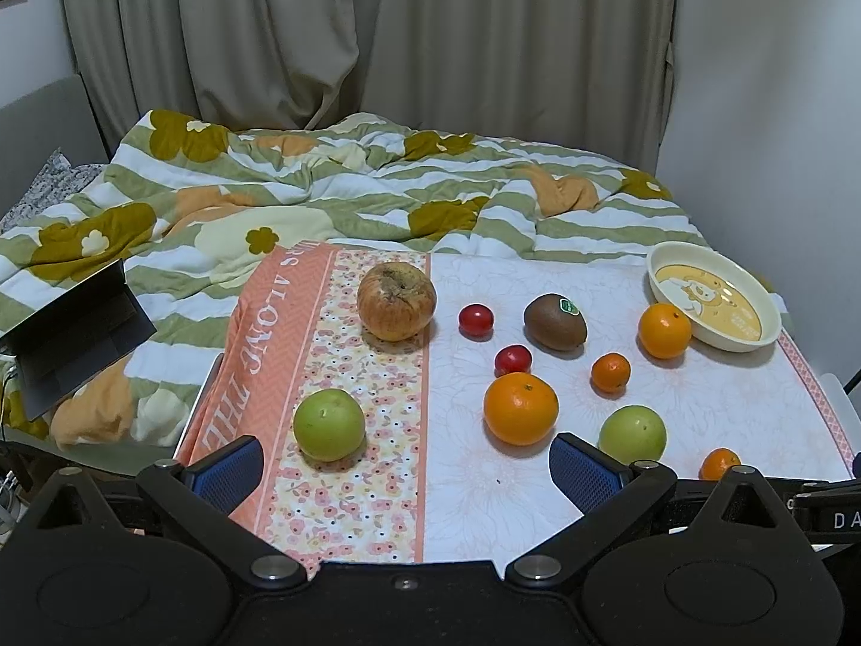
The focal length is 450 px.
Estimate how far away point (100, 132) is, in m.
1.306
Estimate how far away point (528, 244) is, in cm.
86.7
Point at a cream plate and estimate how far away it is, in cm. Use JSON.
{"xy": [729, 311], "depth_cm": 46.5}
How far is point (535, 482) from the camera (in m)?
0.313
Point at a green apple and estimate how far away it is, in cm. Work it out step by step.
Pixel: (328, 418)
Opposite edges: (295, 438), (362, 411)
Size in pixels = √((362 − 295)² + (438 − 411)²) = 72 px
True size ≈ 5.1 cm
Depth = focal length × true size / size in pixels = 450 × 5.1 / 72 = 31.9 cm
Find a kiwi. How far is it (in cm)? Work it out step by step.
Pixel: (554, 321)
Opposite edges: (532, 301), (577, 346)
Size in pixels = √((577 − 532)² + (346 − 301)²) = 64 px
True size ≈ 6.0 cm
Depth = focal length × true size / size in pixels = 450 × 6.0 / 64 = 42.2 cm
